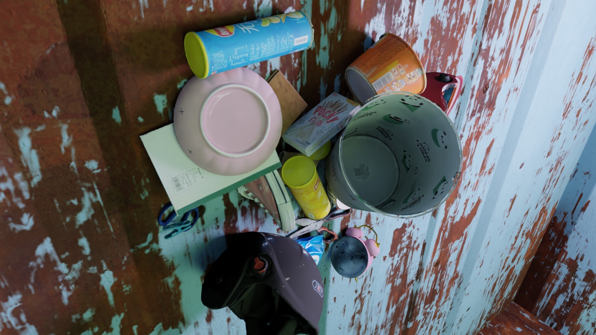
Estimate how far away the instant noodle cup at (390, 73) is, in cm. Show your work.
Opposite edges: (344, 73), (425, 74)
True size: about 17.1 cm
Size in the image = sqrt((425 - 344)^2 + (74 - 73)^2) = 81 px
Focal length: about 430 px
Distance = focal length * true size / size in the image = 430 * 17.1 / 81 = 90.8 cm
